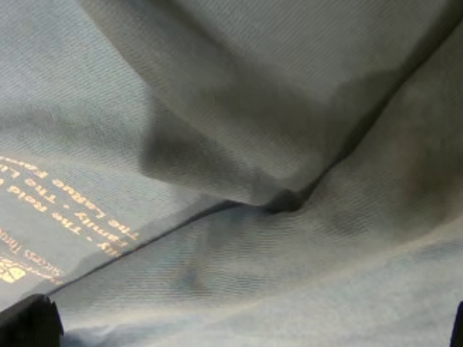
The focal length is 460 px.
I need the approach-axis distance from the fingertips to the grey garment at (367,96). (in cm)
3.7 cm in the pointing direction.
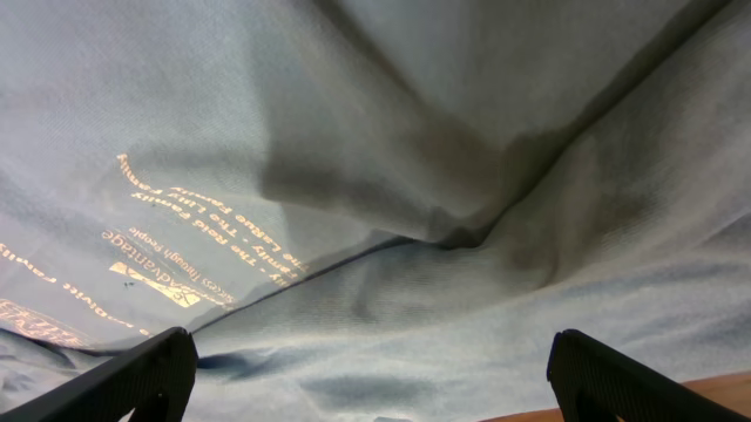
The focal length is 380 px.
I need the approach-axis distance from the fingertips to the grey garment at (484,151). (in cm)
3.3 cm in the pointing direction.
